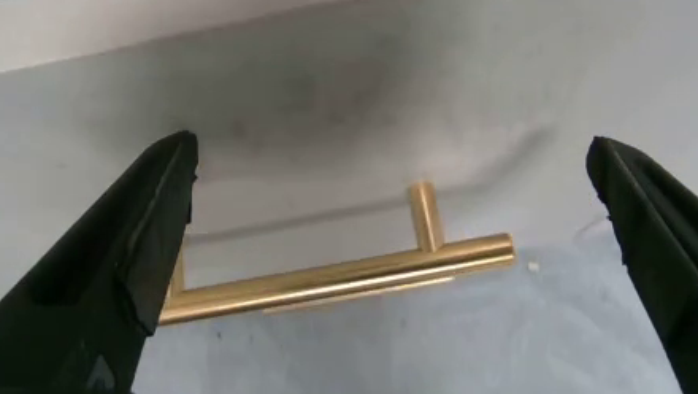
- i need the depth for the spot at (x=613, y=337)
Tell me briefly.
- Relative to the camera, the spot at (x=613, y=337) sits at a depth of 0.595 m.
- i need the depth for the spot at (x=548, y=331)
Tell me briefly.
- Relative to the camera, the spot at (x=548, y=331) sits at a depth of 0.607 m.
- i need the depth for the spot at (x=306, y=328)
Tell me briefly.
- Relative to the camera, the spot at (x=306, y=328) sits at a depth of 0.653 m.
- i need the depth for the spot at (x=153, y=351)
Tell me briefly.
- Relative to the camera, the spot at (x=153, y=351) sits at a depth of 0.670 m.
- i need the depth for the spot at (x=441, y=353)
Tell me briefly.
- Relative to the camera, the spot at (x=441, y=353) sits at a depth of 0.621 m.
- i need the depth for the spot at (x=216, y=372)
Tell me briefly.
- Relative to the camera, the spot at (x=216, y=372) sits at a depth of 0.657 m.
